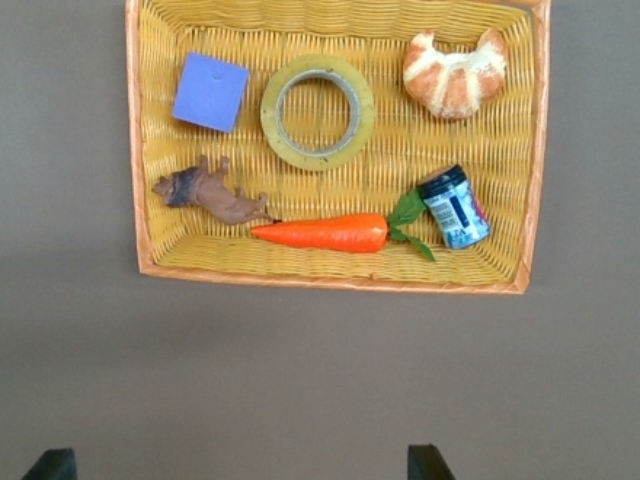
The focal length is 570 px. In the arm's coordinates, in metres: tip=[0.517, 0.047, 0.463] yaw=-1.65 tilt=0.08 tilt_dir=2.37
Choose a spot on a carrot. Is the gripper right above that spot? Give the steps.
Carrot: pixel (360, 233)
Spot straight below the gripper: (287, 233)
Gap right in the picture: about 0.074 m
Gap up in the picture: about 0.001 m
Picture right, in the arm's axes = (cos(yaw), sin(yaw)) = (cos(-1.65), sin(-1.65)) = (-0.079, -0.997)
Picture up, in the arm's axes = (-sin(yaw), cos(yaw)) = (0.997, -0.079)
Move = gap right * picture right + gap up * picture up = 0.074 * (-0.079, -0.997) + 0.001 * (0.997, -0.079) = (-0.005, -0.074) m
New position = tip + move = (0.517, 0.047) + (-0.005, -0.074) = (0.512, -0.027) m
Distance to move = sqrt((-0.005)^2 + (-0.074)^2) = 0.074 m
Lined up (within 0.02 m)? 0.074 >= 0.02, so no
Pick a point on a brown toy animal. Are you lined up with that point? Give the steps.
Brown toy animal: pixel (192, 186)
Spot straight below the gripper: (287, 233)
Gap right in the picture: about -0.092 m
Gap up in the picture: about 0.053 m
Picture right, in the arm's axes = (cos(yaw), sin(yaw)) = (cos(-1.65), sin(-1.65)) = (-0.079, -0.997)
Picture up, in the arm's axes = (-sin(yaw), cos(yaw)) = (0.997, -0.079)
Move = gap right * picture right + gap up * picture up = -0.092 * (-0.079, -0.997) + 0.053 * (0.997, -0.079) = (0.060, 0.088) m
New position = tip + move = (0.517, 0.047) + (0.060, 0.088) = (0.577, 0.135) m
Distance to move = sqrt(0.060^2 + 0.088^2) = 0.107 m
Lined up (within 0.02 m)? 0.107 >= 0.02, so no
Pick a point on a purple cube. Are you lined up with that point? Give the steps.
Purple cube: pixel (211, 88)
Spot straight below the gripper: (287, 233)
Gap right in the picture: about -0.069 m
Gap up in the picture: about 0.146 m
Picture right, in the arm's axes = (cos(yaw), sin(yaw)) = (cos(-1.65), sin(-1.65)) = (-0.079, -0.997)
Picture up, in the arm's axes = (-sin(yaw), cos(yaw)) = (0.997, -0.079)
Move = gap right * picture right + gap up * picture up = -0.069 * (-0.079, -0.997) + 0.146 * (0.997, -0.079) = (0.151, 0.057) m
New position = tip + move = (0.517, 0.047) + (0.151, 0.057) = (0.668, 0.104) m
Distance to move = sqrt(0.151^2 + 0.057^2) = 0.161 m
Lined up (within 0.02 m)? 0.161 >= 0.02, so no
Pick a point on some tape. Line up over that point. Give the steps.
Tape: pixel (330, 67)
Spot straight below the gripper: (287, 233)
Gap right in the picture: about 0.044 m
Gap up in the picture: about 0.164 m
Picture right, in the arm's axes = (cos(yaw), sin(yaw)) = (cos(-1.65), sin(-1.65)) = (-0.079, -0.997)
Picture up, in the arm's axes = (-sin(yaw), cos(yaw)) = (0.997, -0.079)
Move = gap right * picture right + gap up * picture up = 0.044 * (-0.079, -0.997) + 0.164 * (0.997, -0.079) = (0.160, -0.057) m
New position = tip + move = (0.517, 0.047) + (0.160, -0.057) = (0.677, -0.010) m
Distance to move = sqrt(0.160^2 + (-0.057)^2) = 0.170 m
Lined up before moving (within 0.02 m)? 0.170 >= 0.02, so no
